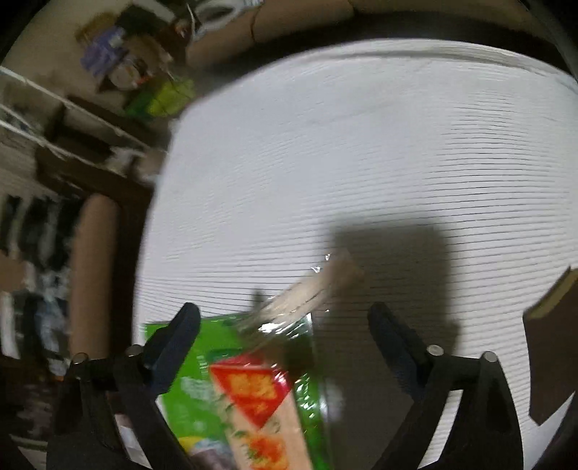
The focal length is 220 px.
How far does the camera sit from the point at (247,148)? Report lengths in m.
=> 0.21 m
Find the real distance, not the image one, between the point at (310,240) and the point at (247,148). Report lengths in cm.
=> 12 cm
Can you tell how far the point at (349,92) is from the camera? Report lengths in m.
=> 0.17 m
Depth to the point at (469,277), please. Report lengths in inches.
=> 4 in
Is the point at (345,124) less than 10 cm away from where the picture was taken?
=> no
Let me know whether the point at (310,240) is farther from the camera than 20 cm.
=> no
